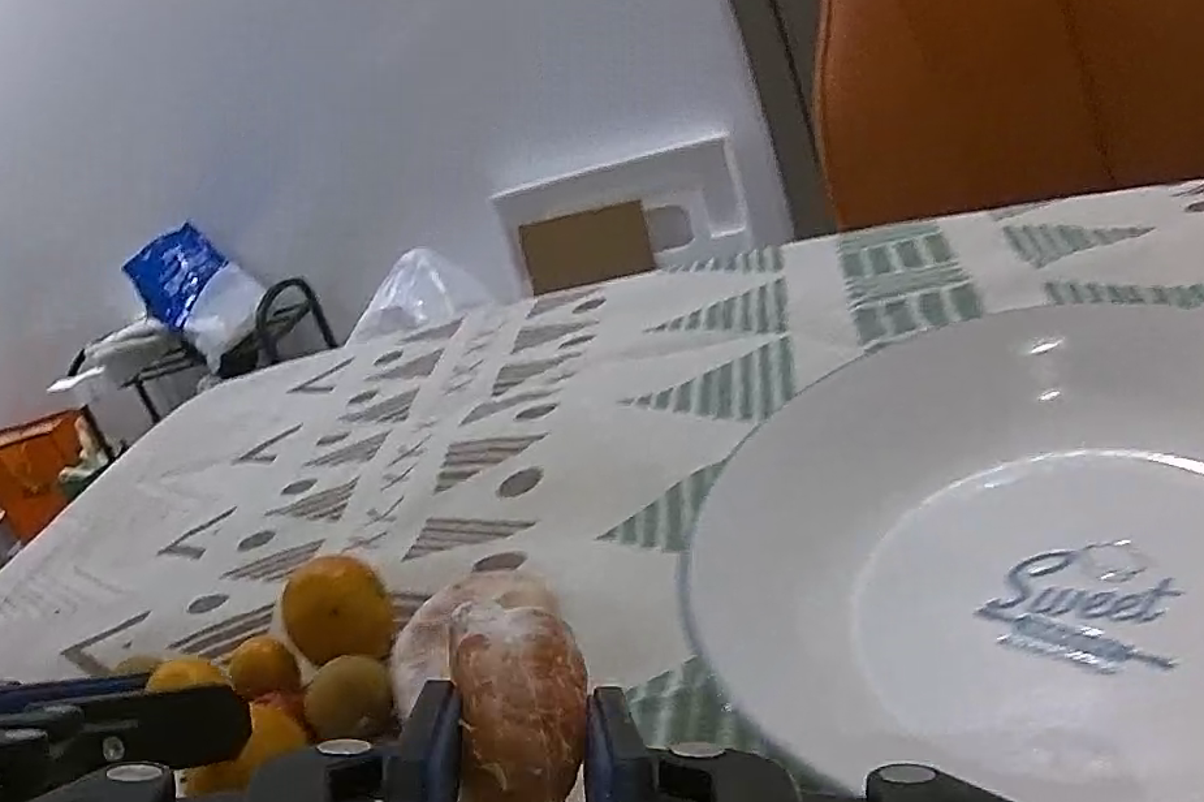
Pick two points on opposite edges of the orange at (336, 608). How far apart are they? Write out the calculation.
True size: about 3.6 cm
Endpoints: (281, 613), (390, 604)
Size in the image = sqrt((390 - 281)^2 + (613 - 604)^2) = 109 px
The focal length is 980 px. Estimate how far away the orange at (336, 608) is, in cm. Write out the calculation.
Depth = focal length * true size / size in the image = 980 * 3.6 / 109 = 32.4 cm
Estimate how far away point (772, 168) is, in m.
1.65
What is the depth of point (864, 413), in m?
0.29
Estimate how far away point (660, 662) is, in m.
0.27
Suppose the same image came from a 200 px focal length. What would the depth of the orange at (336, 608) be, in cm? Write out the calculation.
Depth = focal length * true size / size in the image = 200 * 3.6 / 109 = 6.6 cm
